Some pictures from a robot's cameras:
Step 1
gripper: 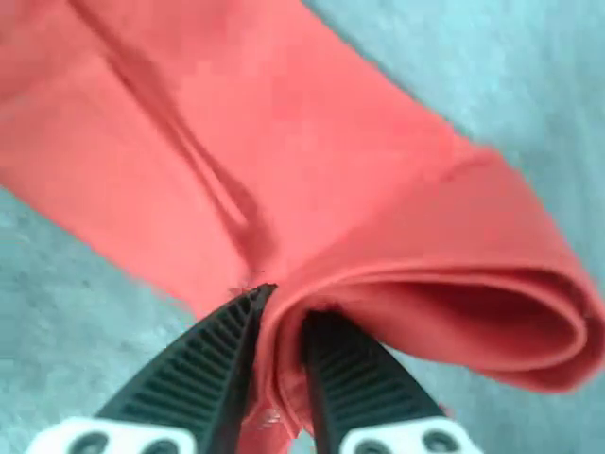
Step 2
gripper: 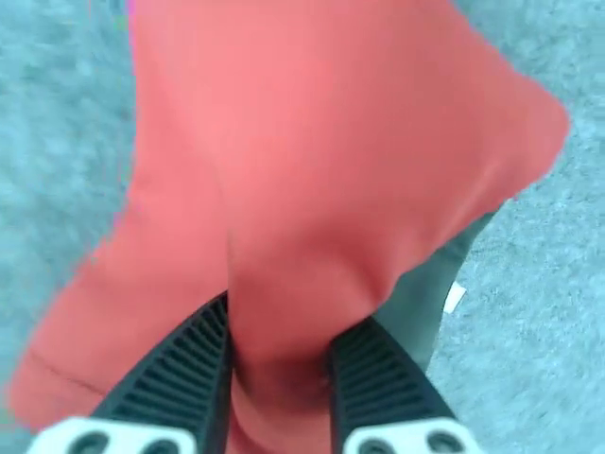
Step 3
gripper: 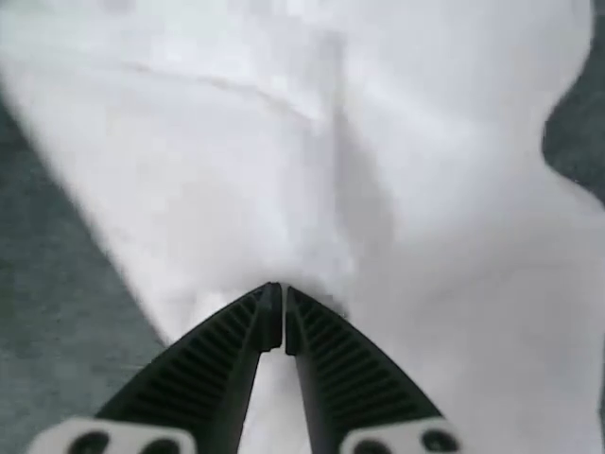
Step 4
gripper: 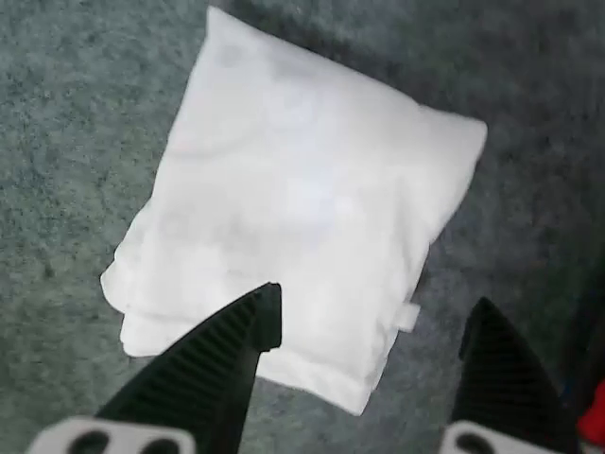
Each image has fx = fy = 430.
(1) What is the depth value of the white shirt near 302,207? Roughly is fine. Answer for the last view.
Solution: It's roughly 23 centimeters from the lens.
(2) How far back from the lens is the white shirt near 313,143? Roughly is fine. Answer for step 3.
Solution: It's roughly 12 centimeters from the lens.
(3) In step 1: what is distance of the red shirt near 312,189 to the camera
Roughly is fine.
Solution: Estimated at 19 centimeters.
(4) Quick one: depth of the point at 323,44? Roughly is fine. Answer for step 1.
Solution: The depth is 18 centimeters.
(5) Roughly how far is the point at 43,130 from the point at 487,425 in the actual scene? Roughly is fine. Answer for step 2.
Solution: I get 32 centimeters.
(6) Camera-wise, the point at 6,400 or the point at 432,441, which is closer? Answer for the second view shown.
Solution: The point at 432,441, I think.
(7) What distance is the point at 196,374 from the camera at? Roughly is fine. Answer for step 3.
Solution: Roughly 9 centimeters from the viewpoint.
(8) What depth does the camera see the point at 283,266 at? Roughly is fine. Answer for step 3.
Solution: Estimated at 14 centimeters.
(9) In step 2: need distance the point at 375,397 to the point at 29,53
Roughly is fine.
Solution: About 22 centimeters apart.
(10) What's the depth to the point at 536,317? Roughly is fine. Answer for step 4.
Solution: Approximately 24 centimeters.
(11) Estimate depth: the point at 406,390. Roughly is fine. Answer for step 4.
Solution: Roughly 25 centimeters from the viewpoint.
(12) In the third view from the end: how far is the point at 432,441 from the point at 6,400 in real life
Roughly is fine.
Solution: Just about 24 centimeters.
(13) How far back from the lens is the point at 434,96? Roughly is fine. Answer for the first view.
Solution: The depth is 20 centimeters.
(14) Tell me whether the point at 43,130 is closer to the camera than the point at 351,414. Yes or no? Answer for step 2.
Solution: no
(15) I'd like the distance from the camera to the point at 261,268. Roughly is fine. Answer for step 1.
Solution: It's about 20 centimeters away.
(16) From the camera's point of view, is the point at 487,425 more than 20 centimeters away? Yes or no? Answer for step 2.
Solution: yes
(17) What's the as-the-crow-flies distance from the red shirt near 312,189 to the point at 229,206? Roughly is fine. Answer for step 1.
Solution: Looks like 4 centimeters.
